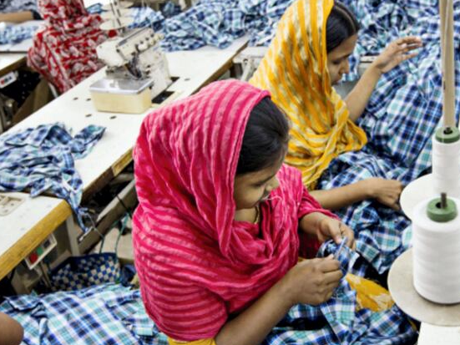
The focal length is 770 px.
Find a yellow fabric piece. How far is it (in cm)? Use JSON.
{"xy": [307, 88], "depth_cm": 234.7}
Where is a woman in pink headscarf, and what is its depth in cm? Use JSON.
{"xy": [225, 228], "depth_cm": 160.3}
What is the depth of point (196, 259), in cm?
164.2
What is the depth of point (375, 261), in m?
2.053
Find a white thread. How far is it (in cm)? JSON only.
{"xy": [444, 256], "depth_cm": 115.9}
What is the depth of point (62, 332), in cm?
190.4
